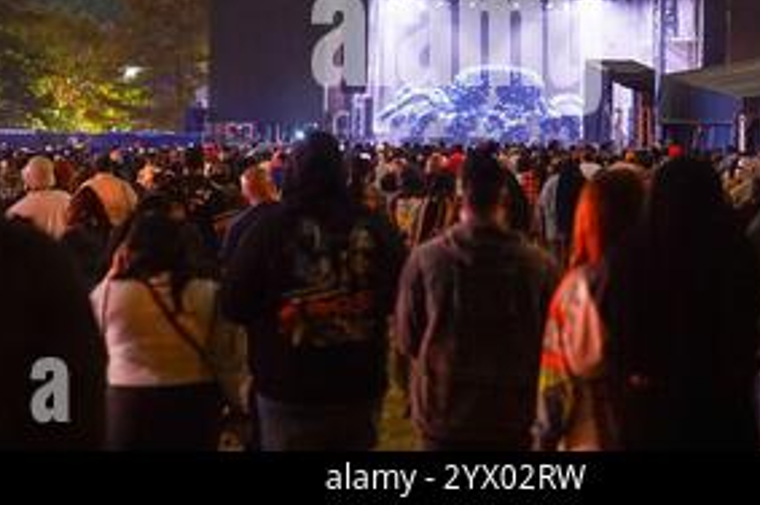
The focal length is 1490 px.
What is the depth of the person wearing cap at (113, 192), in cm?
810.9
